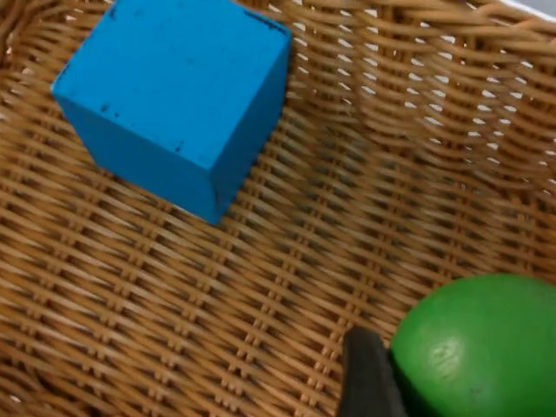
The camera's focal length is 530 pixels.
Operator: If you stretched a string from the green ball seen at (482, 348) straight to the surface at (254, 228), how long would it be?
Robot: About 10.9 centimeters.
Operator: Is it more than 9.7 centimeters from the camera to the surface at (340, 102)?
Robot: Yes.
Operator: From this vantage point, how far off is the green ball seen at (482, 348)?
Robot: About 9.5 centimeters.
Operator: Which object, the surface at (387, 280) or the surface at (234, 35), has more distance to the camera?
Robot: The surface at (387, 280).
